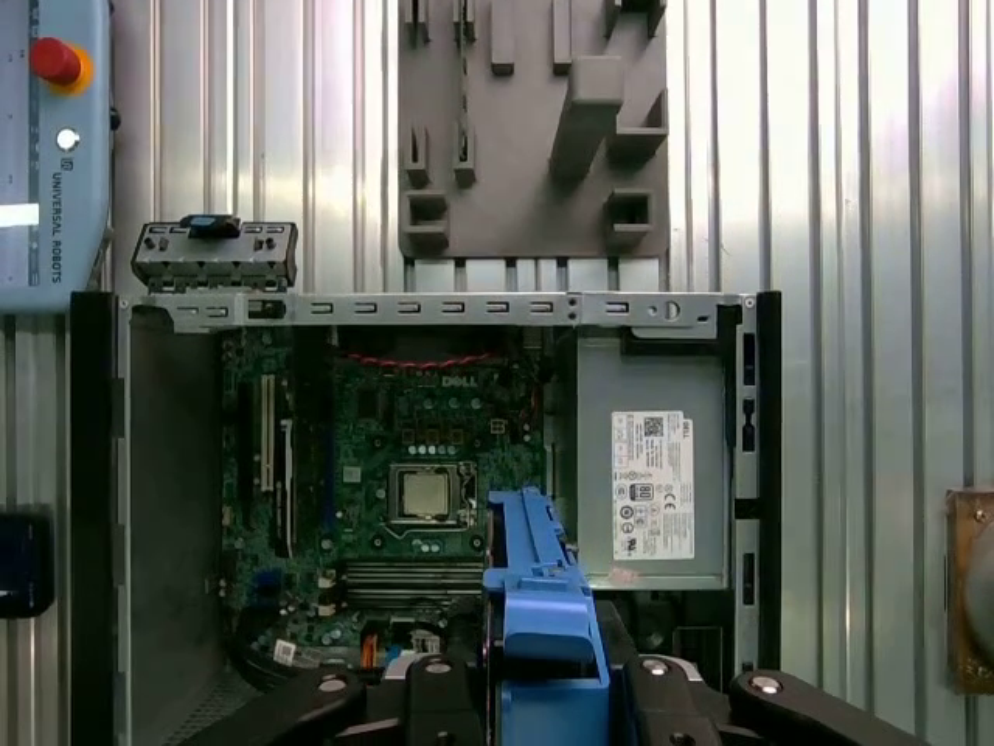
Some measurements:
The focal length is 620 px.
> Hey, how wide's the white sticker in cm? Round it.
About 4 cm.
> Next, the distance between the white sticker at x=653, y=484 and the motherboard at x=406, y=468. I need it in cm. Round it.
About 20 cm.
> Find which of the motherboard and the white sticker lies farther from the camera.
The motherboard.
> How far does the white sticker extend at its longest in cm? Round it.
About 8 cm.
